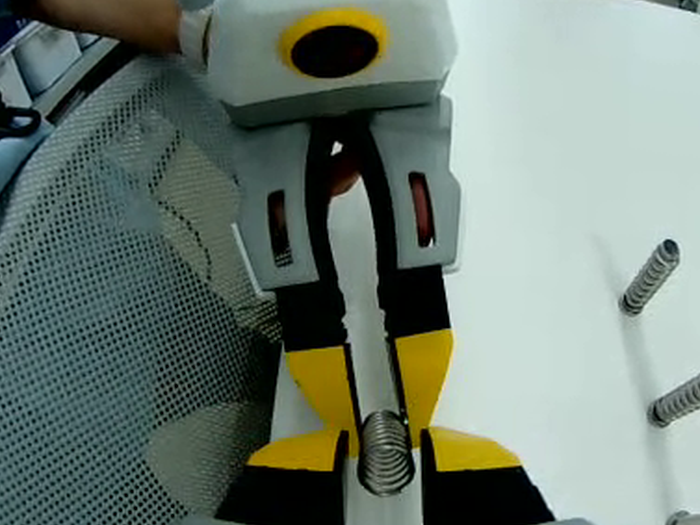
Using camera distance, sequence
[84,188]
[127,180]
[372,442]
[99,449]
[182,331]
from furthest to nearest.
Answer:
[182,331]
[127,180]
[84,188]
[99,449]
[372,442]

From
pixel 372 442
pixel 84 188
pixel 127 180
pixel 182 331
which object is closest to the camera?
pixel 372 442

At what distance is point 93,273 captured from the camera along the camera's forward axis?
190 mm

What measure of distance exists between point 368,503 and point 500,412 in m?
0.082

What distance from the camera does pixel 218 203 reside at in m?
0.275

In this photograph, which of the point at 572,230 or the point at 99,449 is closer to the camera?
the point at 99,449

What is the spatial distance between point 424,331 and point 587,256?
0.517 ft

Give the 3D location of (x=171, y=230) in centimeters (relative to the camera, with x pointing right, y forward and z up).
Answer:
(-11.9, 24.3, 2.0)

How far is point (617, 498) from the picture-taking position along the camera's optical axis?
13.9 cm

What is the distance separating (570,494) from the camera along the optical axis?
0.148 metres

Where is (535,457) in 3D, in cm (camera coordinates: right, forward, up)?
(9.1, 16.5, -10.0)

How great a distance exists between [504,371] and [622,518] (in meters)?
0.110

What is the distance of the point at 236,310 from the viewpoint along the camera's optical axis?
0.881 feet

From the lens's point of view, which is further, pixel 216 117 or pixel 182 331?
pixel 216 117

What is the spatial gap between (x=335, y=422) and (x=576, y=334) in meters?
0.150

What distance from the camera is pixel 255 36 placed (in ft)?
0.277

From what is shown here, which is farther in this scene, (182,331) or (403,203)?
(182,331)

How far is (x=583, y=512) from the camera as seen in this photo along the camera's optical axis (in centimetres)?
14.0

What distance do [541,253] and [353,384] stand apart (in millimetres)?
161

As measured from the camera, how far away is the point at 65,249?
174mm

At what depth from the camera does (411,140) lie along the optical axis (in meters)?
0.136

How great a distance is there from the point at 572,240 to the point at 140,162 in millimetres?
286

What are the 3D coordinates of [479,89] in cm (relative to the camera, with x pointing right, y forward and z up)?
(12.5, 34.4, 17.0)
